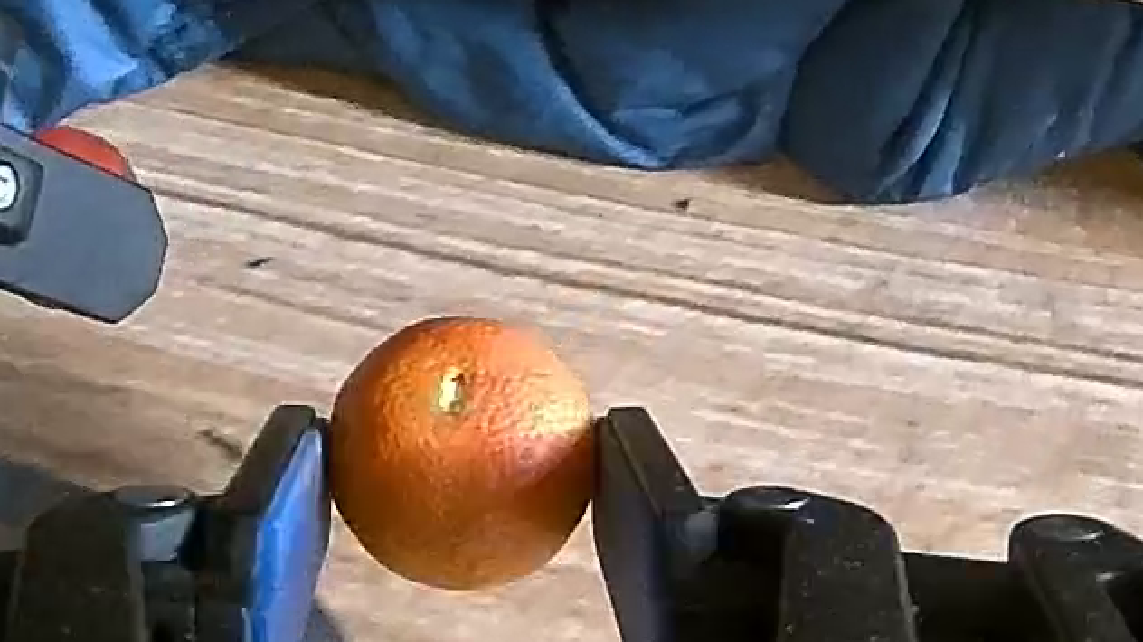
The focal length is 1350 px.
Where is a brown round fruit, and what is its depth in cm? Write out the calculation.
Position in the image: (460, 442)
Edge pixels: (461, 319), (461, 590)
Size in the image = 590 − 319 = 271 px
Physical size ≈ 2.9 cm
Distance from the camera = focal length × physical size / size in the image = 1350 × 2.9 / 271 = 14.4 cm
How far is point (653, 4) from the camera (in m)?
0.218
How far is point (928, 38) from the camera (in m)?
0.207
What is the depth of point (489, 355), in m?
0.142
